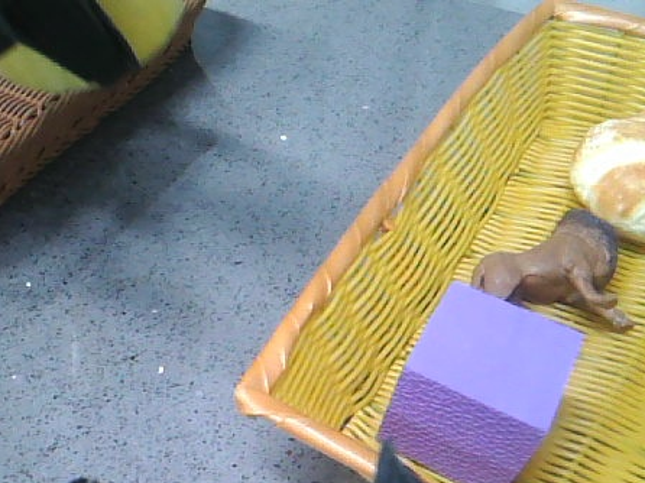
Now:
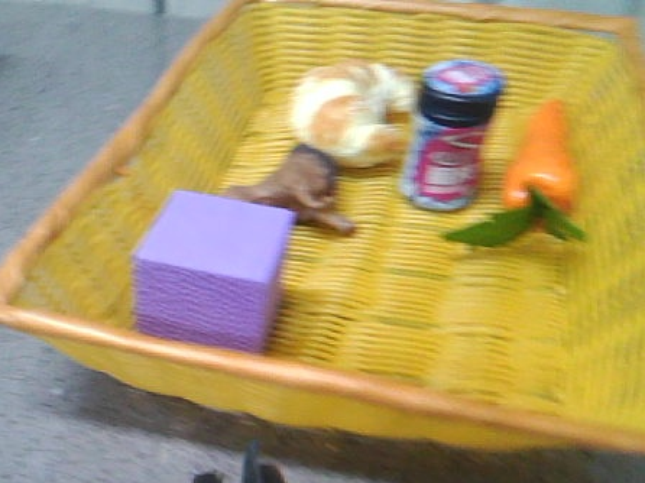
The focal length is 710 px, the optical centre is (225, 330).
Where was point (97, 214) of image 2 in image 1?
[360, 281]
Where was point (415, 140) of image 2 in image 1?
out of view
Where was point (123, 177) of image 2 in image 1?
[386, 230]
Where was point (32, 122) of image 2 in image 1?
[283, 114]
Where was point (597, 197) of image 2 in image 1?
out of view
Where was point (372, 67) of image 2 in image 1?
out of view
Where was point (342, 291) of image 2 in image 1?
[606, 407]
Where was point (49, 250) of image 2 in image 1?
[313, 326]
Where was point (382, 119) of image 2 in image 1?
out of view
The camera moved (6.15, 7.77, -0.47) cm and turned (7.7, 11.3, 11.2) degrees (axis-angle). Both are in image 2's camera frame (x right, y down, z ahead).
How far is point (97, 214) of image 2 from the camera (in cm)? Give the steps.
In image 1: (360, 281)
Lens distortion: small
Without the rotation = (360, 281) rotated by (-7.7, -11.3, -11.2) degrees = (216, 365)
Parallax in y = 365 − 214 = 151 px
Pixels from centre = 365 − 330 = 35 px
Depth = (focal length × move down − pixels from centre × move ahead) ÷ parallax = (710 × 7.77 − 35 × (-0.47)) ÷ 151 = (5516.7 − (-16.45)) ÷ 151 = 5533.15 ÷ 151 = 36.6 cm
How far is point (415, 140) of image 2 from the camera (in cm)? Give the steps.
In image 1: out of view, so can't triangulate
Depth by eye ≈ 42.8 cm
